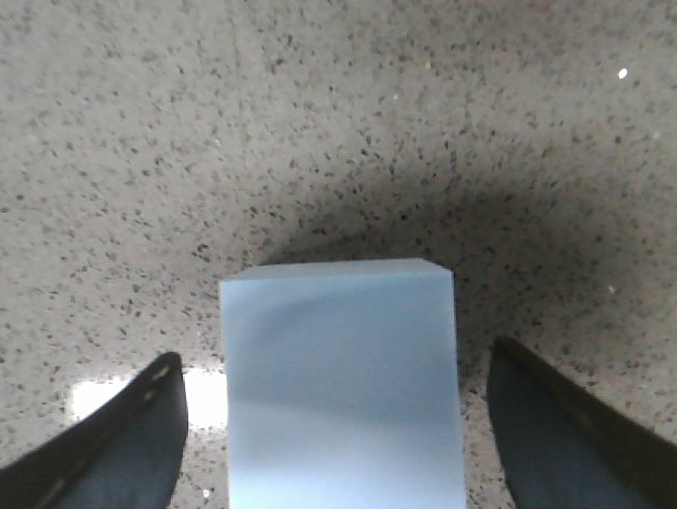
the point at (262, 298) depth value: 13.9 cm
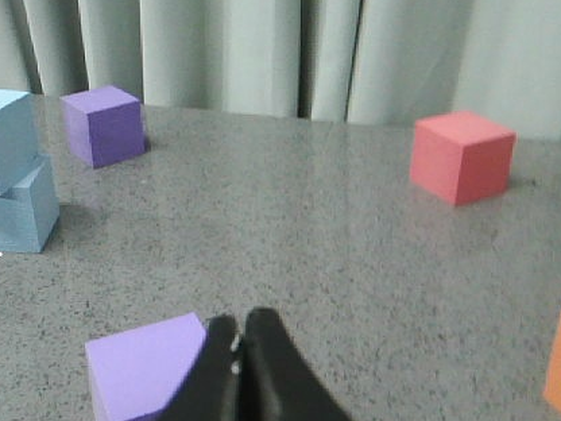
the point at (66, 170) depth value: 65.2 cm
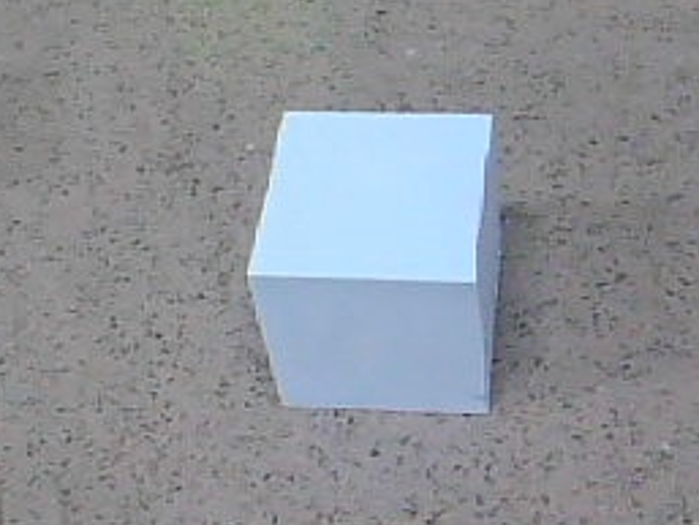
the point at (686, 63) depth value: 45.9 cm
